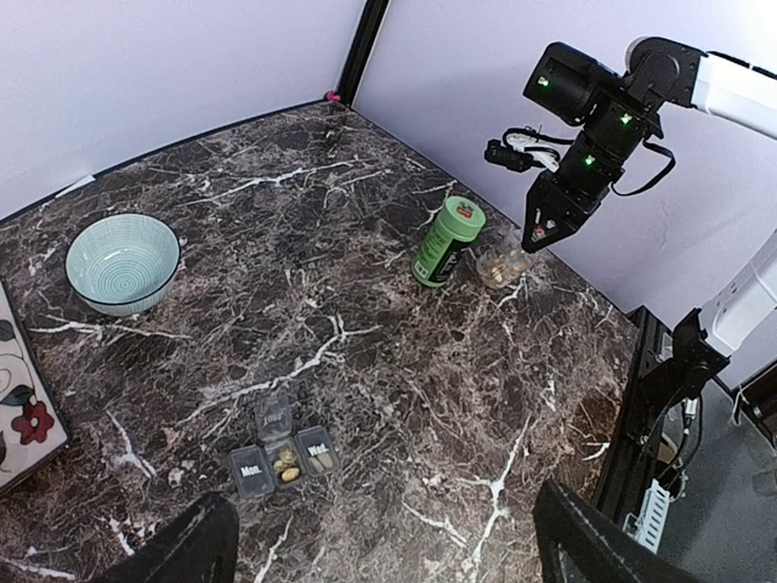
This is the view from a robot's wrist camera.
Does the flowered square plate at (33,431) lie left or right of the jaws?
left

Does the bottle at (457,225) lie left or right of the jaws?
right

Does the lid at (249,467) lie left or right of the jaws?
left

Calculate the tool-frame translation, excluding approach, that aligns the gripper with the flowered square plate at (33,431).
28.3 cm to the left and 11.4 cm down

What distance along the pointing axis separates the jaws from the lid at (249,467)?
approximately 14.8 cm

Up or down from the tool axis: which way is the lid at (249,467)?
down

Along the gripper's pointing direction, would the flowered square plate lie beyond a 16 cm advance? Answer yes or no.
no

